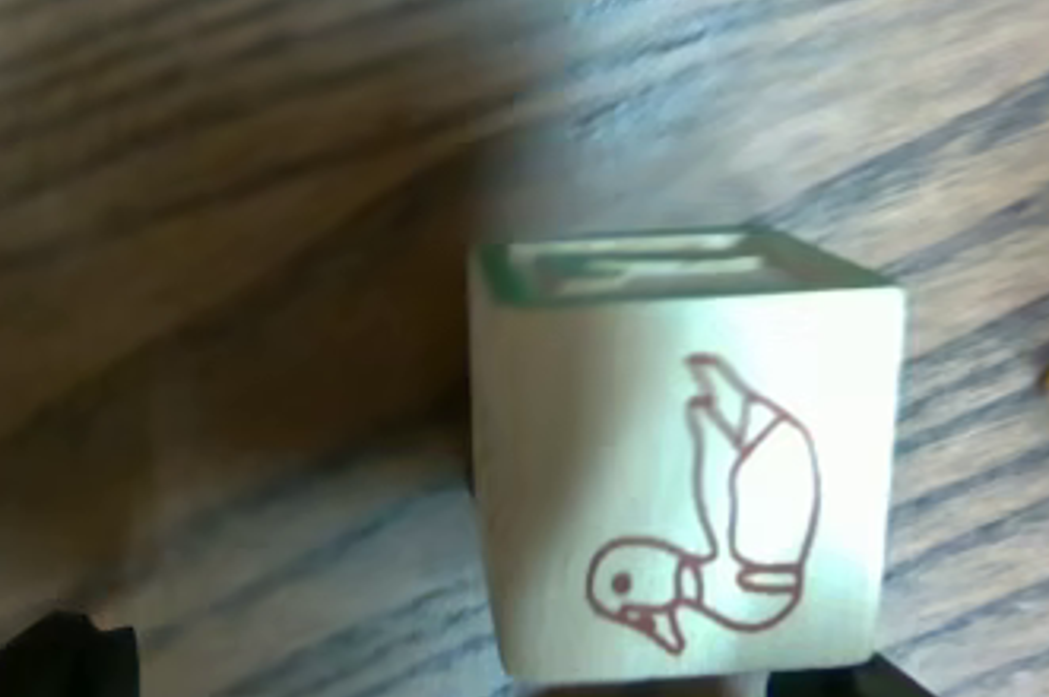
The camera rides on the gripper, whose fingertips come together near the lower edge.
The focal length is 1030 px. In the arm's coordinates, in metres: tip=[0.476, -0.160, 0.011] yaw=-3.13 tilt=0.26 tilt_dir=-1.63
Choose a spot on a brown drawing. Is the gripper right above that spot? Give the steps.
Brown drawing: at (733, 578)
Going straight down, the gripper lands at: (403, 598)
Gap right in the picture ~ 0.024 m
Gap up in the picture ~ 0.017 m
Picture right, in the arm's axes = (cos(yaw), sin(yaw)) = (cos(-3.13), sin(-3.13)) = (-1.000, -0.012)
Picture up, in the arm's axes = (-sin(yaw), cos(yaw)) = (0.012, -1.000)
Move = gap right * picture right + gap up * picture up = 0.024 * (-1.000, -0.012) + 0.017 * (0.012, -1.000) = (-0.024, -0.017) m
New position = tip + move = (0.476, -0.160) + (-0.024, -0.017) = (0.452, -0.177) m
Length of the move = sqrt((-0.024)**2 + (-0.017)**2) = 0.029 m
Lined up (within 0.02 m)? 0.029 >= 0.02, so no
